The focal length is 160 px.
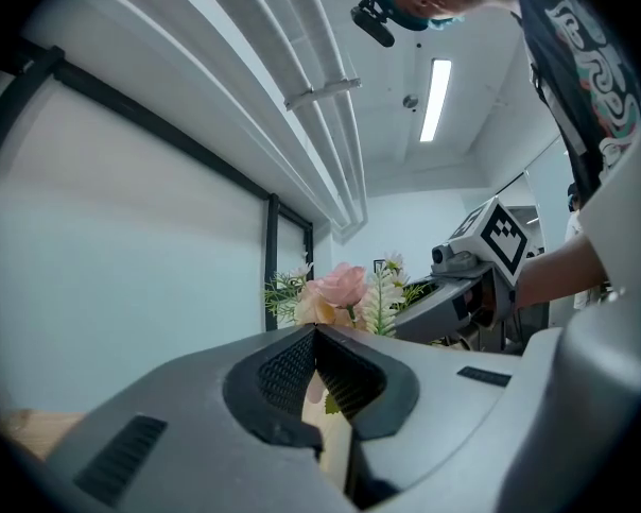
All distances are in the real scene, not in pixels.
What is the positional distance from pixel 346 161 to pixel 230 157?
8.901ft

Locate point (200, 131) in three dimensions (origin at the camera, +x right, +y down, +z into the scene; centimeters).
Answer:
(-62.1, -64.2, 56.4)

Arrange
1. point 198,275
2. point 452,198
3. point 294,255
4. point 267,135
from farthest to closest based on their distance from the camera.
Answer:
point 452,198, point 294,255, point 267,135, point 198,275

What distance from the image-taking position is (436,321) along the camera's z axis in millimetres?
121

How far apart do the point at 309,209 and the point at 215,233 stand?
3.537ft

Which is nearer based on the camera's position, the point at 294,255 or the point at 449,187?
the point at 294,255

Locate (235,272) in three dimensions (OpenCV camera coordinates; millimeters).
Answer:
(-576, 112, 1002)

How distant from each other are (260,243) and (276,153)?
70.8cm

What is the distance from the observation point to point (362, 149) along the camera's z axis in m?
2.61

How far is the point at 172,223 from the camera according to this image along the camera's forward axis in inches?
23.68

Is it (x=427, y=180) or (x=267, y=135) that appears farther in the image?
(x=427, y=180)

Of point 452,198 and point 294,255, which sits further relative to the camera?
point 452,198

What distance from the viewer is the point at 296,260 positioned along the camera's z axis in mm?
1898

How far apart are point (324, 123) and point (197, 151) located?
79.3 centimetres

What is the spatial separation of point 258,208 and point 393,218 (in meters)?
2.47

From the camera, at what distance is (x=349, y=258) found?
2987mm

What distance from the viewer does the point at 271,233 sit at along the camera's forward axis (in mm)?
1290

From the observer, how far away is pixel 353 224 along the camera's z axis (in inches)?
119.52

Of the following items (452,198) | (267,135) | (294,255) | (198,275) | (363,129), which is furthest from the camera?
(452,198)

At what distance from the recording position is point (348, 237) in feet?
9.99

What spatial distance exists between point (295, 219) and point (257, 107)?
45.68 inches

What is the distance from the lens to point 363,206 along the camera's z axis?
2231 mm

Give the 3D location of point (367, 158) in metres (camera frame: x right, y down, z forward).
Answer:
(0.973, -1.979, 2.865)
